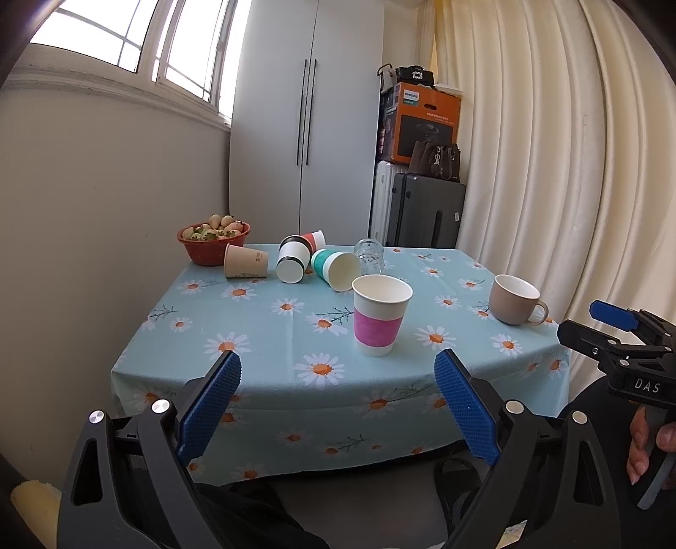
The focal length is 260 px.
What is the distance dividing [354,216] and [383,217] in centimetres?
24.2

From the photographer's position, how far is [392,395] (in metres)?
0.305

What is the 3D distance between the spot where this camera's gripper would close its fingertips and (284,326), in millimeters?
264

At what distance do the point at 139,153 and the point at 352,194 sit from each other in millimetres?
1413

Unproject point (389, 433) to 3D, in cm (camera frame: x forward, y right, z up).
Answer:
(35.0, 7.7, -23.2)

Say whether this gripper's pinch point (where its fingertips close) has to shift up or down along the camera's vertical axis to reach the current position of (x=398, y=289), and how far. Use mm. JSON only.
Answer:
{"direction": "up", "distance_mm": 25}

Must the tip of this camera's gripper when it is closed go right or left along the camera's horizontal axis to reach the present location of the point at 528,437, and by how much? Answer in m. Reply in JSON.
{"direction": "right", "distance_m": 0.056}

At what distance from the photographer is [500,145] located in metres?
0.997

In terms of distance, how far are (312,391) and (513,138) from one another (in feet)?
4.431

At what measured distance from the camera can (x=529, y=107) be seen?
0.745m

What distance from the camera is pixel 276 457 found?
0.336 m

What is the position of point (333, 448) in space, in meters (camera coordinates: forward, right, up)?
(0.347, -0.009, -0.258)

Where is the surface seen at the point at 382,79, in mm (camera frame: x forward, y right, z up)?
(1372, 291, 1388)

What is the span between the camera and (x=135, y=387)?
9.61 inches

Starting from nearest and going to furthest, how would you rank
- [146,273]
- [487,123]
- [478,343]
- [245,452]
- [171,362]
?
[171,362] < [245,452] < [478,343] < [146,273] < [487,123]

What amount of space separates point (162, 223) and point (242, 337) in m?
0.772

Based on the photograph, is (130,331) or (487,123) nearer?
(130,331)

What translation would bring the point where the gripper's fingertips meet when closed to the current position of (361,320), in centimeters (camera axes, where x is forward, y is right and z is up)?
(18.6, 2.6, -1.1)

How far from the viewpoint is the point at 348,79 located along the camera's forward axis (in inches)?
54.19

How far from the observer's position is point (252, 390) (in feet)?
0.885

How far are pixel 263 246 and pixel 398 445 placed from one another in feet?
1.918

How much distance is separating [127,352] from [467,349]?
50.0 cm

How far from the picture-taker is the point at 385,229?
168.6cm

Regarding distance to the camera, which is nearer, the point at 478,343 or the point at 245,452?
the point at 245,452

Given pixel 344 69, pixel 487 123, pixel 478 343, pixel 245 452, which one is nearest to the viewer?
pixel 245 452

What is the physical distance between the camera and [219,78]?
1097 millimetres
